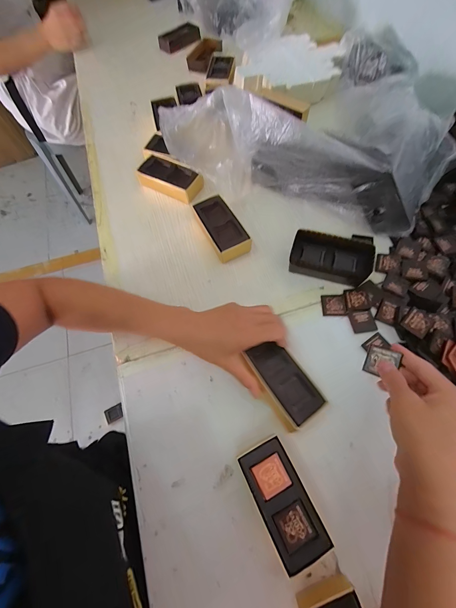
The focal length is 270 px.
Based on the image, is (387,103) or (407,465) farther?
(387,103)

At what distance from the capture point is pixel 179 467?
32.8 centimetres

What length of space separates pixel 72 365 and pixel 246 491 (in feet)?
3.78

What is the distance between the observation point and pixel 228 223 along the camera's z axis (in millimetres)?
437

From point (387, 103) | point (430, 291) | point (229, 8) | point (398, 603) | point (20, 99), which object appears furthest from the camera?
point (20, 99)

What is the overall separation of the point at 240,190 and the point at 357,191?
193 mm

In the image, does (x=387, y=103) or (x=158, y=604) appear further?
(x=387, y=103)

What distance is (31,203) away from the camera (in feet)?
5.66

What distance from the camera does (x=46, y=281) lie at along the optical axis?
1.172ft

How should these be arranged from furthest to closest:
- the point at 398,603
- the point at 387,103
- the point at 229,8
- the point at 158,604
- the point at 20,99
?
the point at 20,99 → the point at 229,8 → the point at 387,103 → the point at 158,604 → the point at 398,603

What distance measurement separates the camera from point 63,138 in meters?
1.07

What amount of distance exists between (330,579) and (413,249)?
0.44 meters

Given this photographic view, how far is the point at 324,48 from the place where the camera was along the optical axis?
63.2 cm

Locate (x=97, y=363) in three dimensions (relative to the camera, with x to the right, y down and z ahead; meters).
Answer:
(-0.596, 0.272, 1.223)

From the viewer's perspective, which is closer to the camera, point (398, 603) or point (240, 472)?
point (398, 603)

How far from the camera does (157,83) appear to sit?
0.79 m

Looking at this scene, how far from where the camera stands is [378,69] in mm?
566

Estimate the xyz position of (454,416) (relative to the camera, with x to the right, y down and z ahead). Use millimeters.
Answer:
(192, 95, 227)

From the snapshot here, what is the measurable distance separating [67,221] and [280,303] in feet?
5.67

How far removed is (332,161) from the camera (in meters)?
0.37

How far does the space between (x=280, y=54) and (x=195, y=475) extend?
87.8 centimetres

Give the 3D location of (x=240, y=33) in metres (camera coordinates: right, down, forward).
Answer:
(0.028, -0.611, 0.607)

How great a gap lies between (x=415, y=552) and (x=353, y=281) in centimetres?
29.9
